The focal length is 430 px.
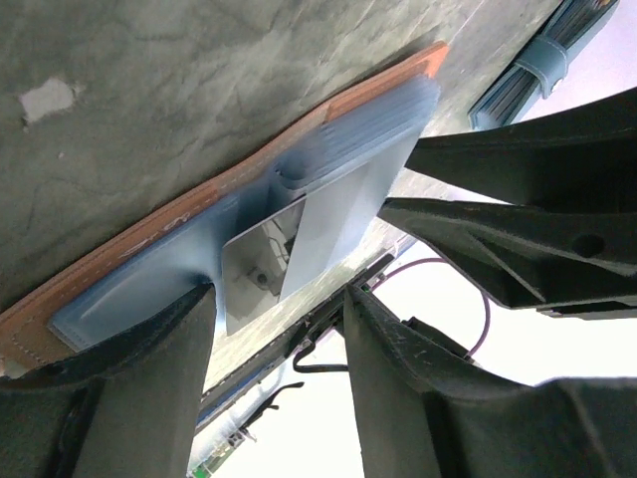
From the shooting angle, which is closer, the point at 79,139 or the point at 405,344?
the point at 79,139

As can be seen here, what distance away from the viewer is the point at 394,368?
3.08 inches

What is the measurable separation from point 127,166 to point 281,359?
15.89 inches

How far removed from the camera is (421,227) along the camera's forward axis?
0.616 ft

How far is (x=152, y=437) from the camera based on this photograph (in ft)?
0.28

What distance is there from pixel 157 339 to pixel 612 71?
0.62 metres

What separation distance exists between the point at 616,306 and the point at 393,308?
670 millimetres

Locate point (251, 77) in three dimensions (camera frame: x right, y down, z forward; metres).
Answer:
(-0.015, -0.035, 0.092)

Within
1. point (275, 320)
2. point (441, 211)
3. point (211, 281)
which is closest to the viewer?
point (211, 281)

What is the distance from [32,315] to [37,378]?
0.03 m

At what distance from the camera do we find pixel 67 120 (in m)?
0.07

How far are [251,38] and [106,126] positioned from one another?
0.03m

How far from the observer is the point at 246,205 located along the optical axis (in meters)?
0.12

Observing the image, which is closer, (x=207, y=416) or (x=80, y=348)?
(x=80, y=348)

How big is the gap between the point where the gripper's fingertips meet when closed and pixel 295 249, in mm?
16

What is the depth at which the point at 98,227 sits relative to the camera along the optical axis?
0.09 meters

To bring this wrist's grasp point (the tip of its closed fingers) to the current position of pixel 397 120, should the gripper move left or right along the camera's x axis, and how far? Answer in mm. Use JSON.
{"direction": "right", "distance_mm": 39}

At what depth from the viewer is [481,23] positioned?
7.31 inches

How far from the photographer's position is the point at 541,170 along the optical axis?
0.18 m

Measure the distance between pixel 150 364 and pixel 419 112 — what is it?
109 mm

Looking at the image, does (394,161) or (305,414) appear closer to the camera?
(394,161)

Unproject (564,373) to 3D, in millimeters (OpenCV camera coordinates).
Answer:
(382, 210, 683)

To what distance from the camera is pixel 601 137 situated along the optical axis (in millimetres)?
157

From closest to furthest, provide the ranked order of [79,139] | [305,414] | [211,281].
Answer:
[79,139], [211,281], [305,414]

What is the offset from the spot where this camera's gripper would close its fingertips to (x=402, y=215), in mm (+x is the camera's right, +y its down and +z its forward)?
(50, -28, 35)

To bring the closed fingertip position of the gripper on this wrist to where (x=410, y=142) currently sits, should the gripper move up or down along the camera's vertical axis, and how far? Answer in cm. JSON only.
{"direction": "up", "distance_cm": 5.1}

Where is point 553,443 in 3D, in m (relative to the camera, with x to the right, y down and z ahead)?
(0.020, 0.017, 0.037)
